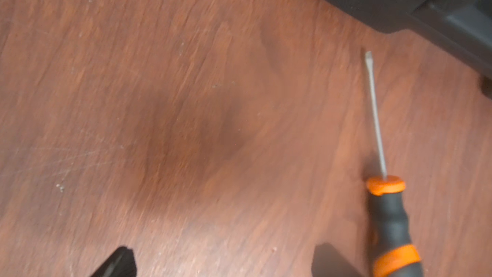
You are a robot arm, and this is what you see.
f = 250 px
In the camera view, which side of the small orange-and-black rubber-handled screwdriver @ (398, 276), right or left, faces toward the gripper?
Left
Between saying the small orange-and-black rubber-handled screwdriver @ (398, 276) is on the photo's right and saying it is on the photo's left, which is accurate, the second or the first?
The first
